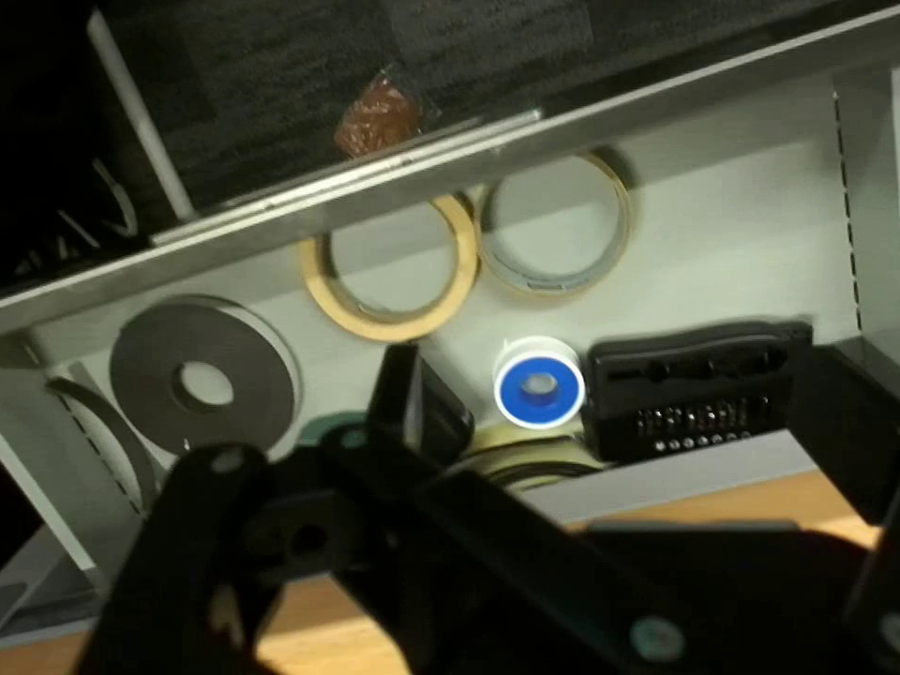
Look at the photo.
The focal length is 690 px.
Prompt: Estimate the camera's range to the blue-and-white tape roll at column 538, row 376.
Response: The blue-and-white tape roll at column 538, row 376 sits 41.7 centimeters from the camera.

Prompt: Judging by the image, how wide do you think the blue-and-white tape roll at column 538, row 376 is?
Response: To grasp the blue-and-white tape roll at column 538, row 376, the gripper must open about 5.3 centimeters.

